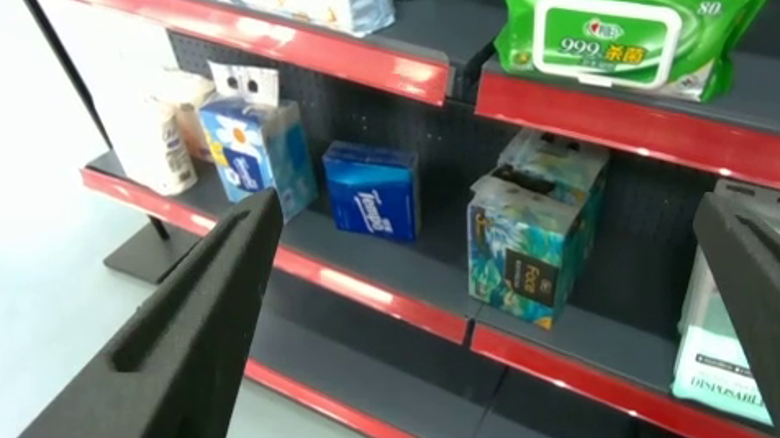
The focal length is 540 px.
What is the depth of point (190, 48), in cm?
114.4
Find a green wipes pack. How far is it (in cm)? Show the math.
Location: (625, 20)
Endpoints: (507, 15), (744, 31)
Size in pixels = sqrt((744 - 507)^2 + (31 - 15)^2) = 238 px
Real size: about 19.1 cm
Depth = focal length * real size / size in pixels = 540 * 19.1 / 238 = 43.3 cm
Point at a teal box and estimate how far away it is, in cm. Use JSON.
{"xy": [538, 225], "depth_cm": 66.8}
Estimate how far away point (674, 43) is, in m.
0.422
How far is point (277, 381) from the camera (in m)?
1.253
